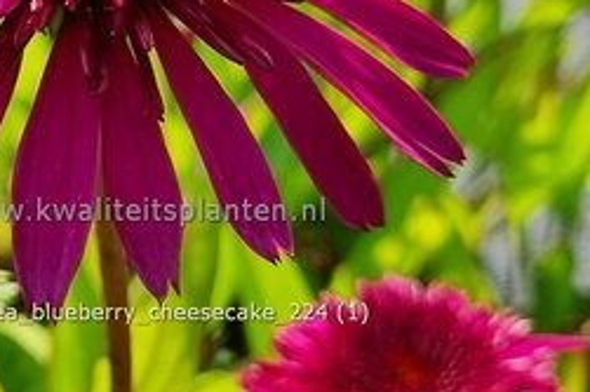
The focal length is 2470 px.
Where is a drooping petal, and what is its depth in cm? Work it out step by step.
Position in the image: (57, 172)
Edges: (41, 303), (74, 19)
Apparent size = √((74 − 41)² + (303 − 19)²) = 286 px
Real size ≈ 3.3 cm
Distance from the camera = focal length × real size ÷ apparent size = 2470 × 3.3 ÷ 286 = 28.5 cm
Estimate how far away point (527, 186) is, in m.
0.457
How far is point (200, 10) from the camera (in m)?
0.285
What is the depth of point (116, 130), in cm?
28.7
